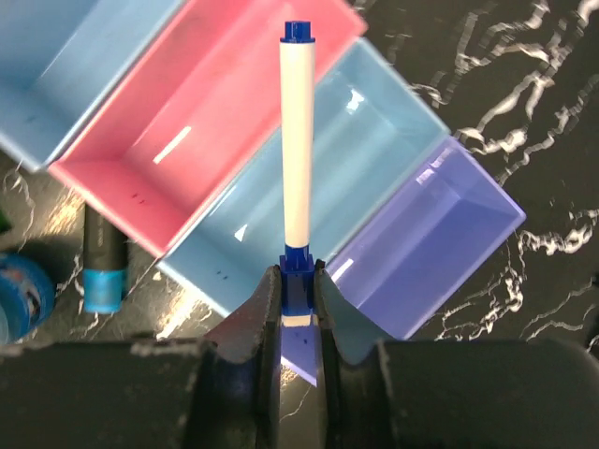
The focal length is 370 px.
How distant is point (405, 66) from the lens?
26.8 centimetres

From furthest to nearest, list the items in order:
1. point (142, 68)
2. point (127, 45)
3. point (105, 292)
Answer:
point (105, 292) → point (127, 45) → point (142, 68)

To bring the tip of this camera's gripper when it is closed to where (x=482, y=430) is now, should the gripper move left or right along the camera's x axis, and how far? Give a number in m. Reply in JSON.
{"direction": "right", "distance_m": 0.016}

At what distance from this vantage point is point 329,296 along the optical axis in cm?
11.0

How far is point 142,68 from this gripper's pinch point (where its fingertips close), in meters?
0.138

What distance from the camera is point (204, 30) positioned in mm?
218

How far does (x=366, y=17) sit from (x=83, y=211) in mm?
249

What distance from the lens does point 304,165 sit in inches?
4.63

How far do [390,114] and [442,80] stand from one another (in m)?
0.057

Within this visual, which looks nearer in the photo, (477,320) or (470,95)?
(470,95)

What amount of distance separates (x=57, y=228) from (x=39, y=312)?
62mm

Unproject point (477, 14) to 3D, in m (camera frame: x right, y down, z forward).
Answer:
(0.127, -0.156, 0.264)

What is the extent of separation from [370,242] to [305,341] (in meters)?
0.090

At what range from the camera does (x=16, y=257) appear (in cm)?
26.5

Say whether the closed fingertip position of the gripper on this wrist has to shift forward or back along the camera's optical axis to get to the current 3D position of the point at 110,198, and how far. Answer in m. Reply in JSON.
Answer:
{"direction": "forward", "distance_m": 0.058}

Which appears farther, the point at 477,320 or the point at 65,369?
the point at 477,320

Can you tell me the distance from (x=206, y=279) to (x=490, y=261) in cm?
23.3

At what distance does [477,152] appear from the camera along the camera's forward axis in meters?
0.287

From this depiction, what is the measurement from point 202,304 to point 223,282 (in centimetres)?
6.1

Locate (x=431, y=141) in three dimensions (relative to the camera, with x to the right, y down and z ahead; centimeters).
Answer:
(7.9, -5.3, 22.3)

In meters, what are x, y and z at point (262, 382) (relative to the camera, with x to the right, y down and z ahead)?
(-0.007, 0.028, 0.067)

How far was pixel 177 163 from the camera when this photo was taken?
264mm

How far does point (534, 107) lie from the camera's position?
0.283 meters

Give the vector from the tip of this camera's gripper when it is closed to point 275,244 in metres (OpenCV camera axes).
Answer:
(-0.019, -0.007, 0.134)

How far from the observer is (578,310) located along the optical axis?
326mm

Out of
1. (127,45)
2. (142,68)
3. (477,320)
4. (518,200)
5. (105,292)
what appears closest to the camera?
(142,68)

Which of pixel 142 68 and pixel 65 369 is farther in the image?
pixel 142 68
